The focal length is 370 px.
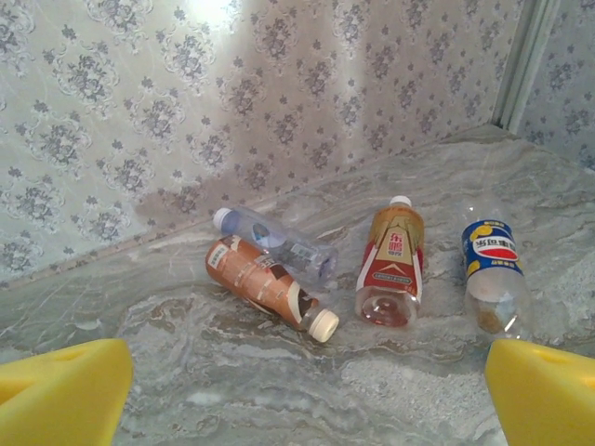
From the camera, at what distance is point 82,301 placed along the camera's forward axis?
454 millimetres

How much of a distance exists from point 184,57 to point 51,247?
0.31 meters

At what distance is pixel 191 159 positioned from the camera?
515 millimetres

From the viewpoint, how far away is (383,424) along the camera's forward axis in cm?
32.3

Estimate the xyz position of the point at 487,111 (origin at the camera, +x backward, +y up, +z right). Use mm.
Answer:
(-749, 233, 384)

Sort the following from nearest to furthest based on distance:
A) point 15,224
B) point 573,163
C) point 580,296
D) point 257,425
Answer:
point 257,425 < point 580,296 < point 15,224 < point 573,163

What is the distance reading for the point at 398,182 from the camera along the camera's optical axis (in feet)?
1.97

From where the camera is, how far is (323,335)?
0.37m

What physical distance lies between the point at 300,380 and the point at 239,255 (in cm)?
14.8

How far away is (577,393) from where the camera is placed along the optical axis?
0.06 meters

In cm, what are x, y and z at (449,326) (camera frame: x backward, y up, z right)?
(-39.2, -11.1, 15.9)

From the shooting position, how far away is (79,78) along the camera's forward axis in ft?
1.32

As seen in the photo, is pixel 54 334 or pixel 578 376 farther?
pixel 54 334

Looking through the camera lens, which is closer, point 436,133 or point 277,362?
point 277,362

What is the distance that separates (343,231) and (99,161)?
13.15 inches

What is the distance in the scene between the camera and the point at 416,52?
0.59 metres

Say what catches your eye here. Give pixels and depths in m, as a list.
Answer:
- orange-labelled bottle [392, 265]: 0.378 m
- brown bottle [270, 283]: 0.392 m
- Pepsi bottle [492, 269]: 0.374 m
- white cap [220, 217]: 0.497 m

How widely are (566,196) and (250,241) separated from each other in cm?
47.6
